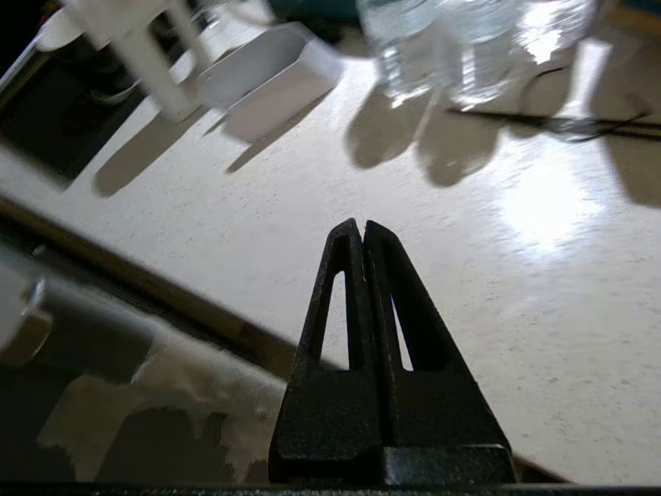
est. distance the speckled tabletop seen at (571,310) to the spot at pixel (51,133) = 703 millimetres.
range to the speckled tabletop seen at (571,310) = 341 millimetres.
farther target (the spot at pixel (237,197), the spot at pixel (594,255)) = The spot at pixel (237,197).
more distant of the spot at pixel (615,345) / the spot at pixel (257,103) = The spot at pixel (257,103).
